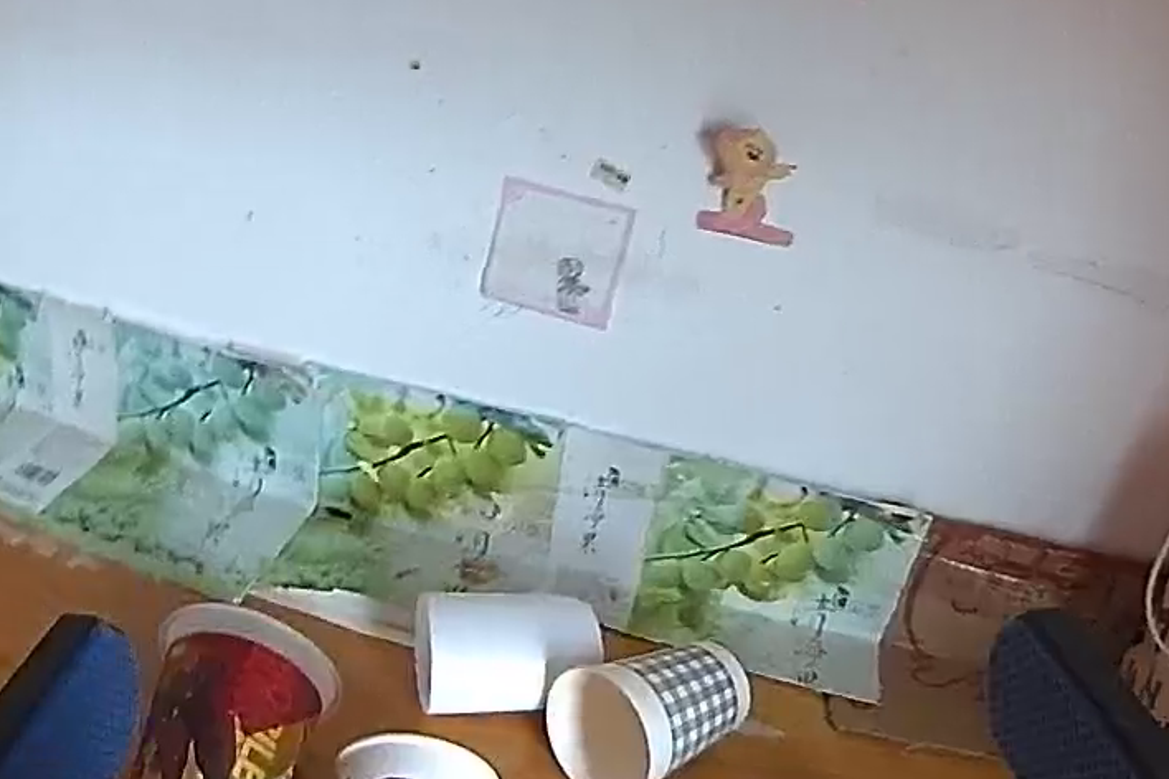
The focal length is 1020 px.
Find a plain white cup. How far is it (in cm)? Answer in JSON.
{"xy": [482, 652], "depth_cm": 47.6}
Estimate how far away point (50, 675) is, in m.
0.092
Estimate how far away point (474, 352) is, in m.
0.574
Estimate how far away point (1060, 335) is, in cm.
49.6
